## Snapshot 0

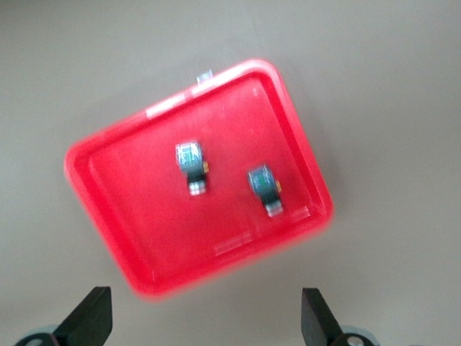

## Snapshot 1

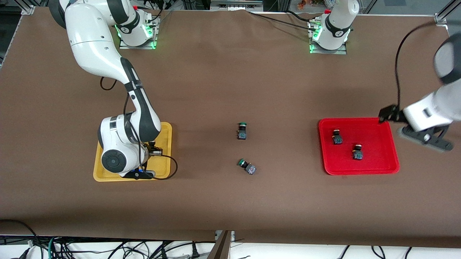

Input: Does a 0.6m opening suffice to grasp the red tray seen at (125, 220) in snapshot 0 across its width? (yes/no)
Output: yes
